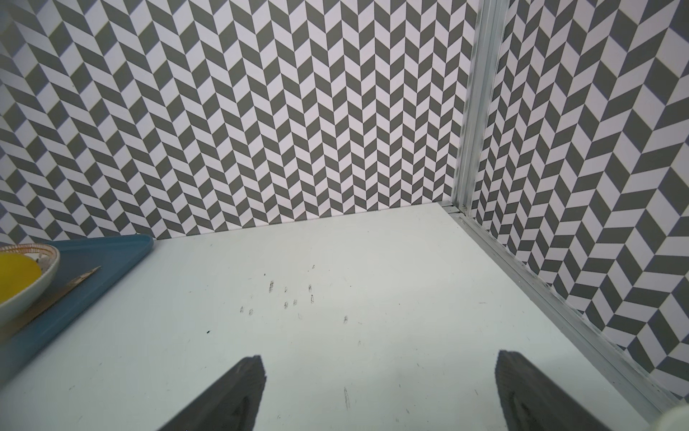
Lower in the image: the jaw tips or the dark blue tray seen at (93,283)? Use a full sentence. The jaw tips are lower in the image.
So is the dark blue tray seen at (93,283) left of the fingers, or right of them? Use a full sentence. To bring the tool in line with the dark blue tray seen at (93,283), nudge it left.
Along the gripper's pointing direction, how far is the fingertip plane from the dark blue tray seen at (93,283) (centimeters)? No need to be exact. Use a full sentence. The gripper's remaining advance to be level with the dark blue tray seen at (93,283) is 19cm.
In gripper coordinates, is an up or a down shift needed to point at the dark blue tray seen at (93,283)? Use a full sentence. In the gripper's own frame, pointing straight at the dark blue tray seen at (93,283) requires the gripper to move down.
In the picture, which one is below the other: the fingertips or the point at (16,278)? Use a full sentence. In the picture, the fingertips are below the point at (16,278).
